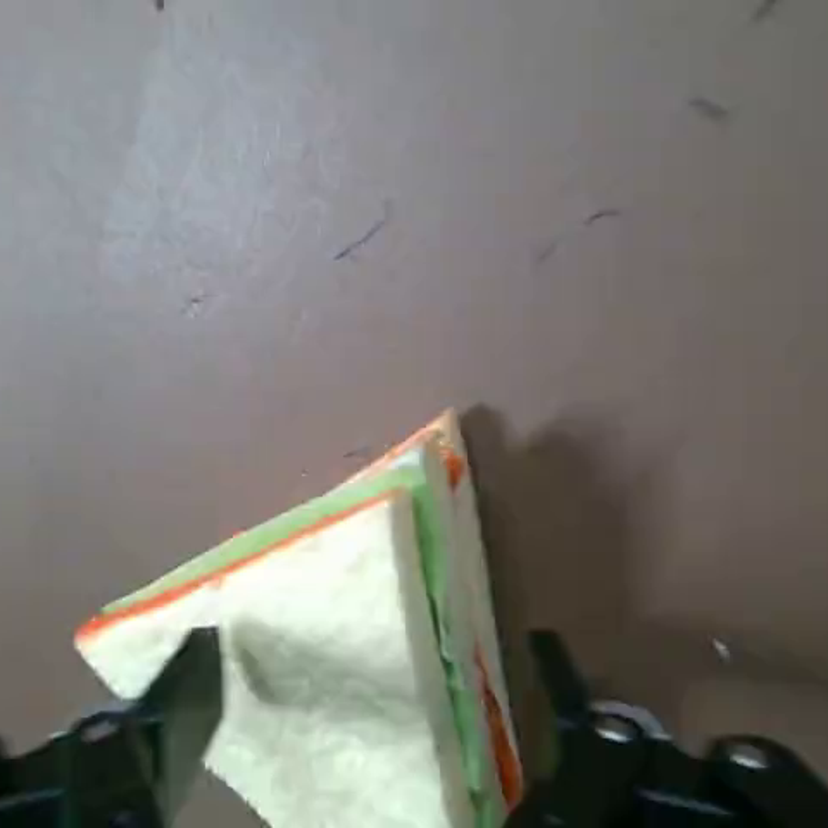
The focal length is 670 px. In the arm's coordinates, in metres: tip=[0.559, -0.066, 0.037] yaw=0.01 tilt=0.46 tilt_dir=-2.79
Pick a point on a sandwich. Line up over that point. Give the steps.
Sandwich: pixel (325, 673)
Spot straight below the gripper: (377, 650)
Gap right in the image ≈ -0.003 m
Gap up in the image ≈ 0.004 m
Image right, in the arm's axes = (cos(yaw), sin(yaw)) = (cos(0.01), sin(0.01)) = (1.000, 0.010)
Image up, in the arm's axes = (-sin(yaw), cos(yaw)) = (-0.010, 1.000)
Move = gap right · image right + gap up · image up = -0.003 · (1.000, 0.010) + 0.004 · (-0.010, 1.000) = (-0.003, 0.004) m
New position = tip + move = (0.559, -0.066) + (-0.003, 0.004) = (0.556, -0.062) m
Distance to move = √((-0.003)² + 0.004²) = 0.005 m
Lined up before moving (within 0.02 m)? 0.005 < 0.02, so yes
